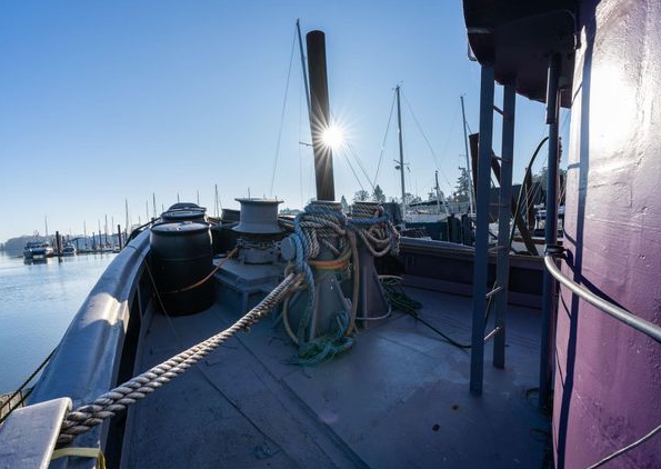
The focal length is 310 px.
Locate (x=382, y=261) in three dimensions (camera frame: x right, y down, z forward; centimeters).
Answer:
(85, 45, 500)

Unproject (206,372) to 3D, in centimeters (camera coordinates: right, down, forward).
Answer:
(-102, 114, 251)

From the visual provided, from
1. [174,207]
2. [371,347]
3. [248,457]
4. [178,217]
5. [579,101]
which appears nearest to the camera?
[579,101]

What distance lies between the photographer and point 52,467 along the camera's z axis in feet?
2.41

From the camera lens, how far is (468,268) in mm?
4542

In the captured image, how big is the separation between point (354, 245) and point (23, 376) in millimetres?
11306

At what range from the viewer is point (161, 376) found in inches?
46.1

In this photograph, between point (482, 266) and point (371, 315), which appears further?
point (371, 315)

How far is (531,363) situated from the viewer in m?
2.61

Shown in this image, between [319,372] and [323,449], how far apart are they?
70 centimetres

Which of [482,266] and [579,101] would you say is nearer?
[579,101]

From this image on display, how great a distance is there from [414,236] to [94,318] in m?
9.81

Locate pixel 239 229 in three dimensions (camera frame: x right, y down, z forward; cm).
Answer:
(-136, -7, 458)

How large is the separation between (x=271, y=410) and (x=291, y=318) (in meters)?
1.06

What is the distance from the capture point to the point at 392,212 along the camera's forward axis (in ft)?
34.9

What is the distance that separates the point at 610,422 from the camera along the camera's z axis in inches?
33.3

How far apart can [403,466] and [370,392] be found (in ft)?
1.97

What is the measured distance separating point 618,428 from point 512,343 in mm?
2470

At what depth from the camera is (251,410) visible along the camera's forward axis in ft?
6.89

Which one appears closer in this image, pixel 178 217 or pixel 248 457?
pixel 248 457

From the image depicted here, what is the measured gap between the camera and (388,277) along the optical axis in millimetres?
4399

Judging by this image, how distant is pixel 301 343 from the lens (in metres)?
2.80

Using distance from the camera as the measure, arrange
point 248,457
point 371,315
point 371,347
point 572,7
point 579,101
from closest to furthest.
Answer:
point 579,101
point 572,7
point 248,457
point 371,347
point 371,315
